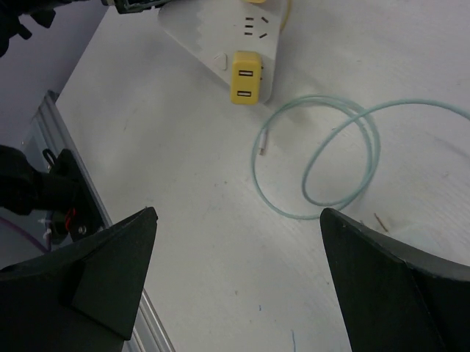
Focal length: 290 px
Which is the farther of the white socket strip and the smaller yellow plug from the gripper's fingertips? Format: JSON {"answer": "white socket strip"}
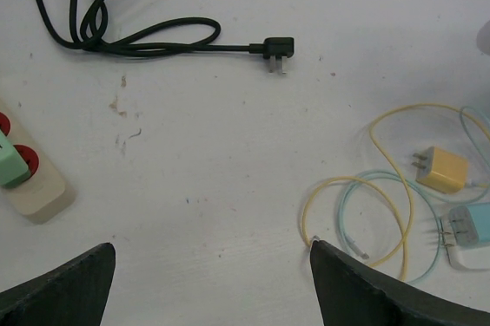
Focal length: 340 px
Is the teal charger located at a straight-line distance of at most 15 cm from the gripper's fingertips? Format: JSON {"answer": false}
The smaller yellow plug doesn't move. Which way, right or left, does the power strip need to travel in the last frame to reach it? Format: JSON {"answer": "right"}
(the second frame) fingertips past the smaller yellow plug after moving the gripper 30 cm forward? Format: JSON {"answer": true}
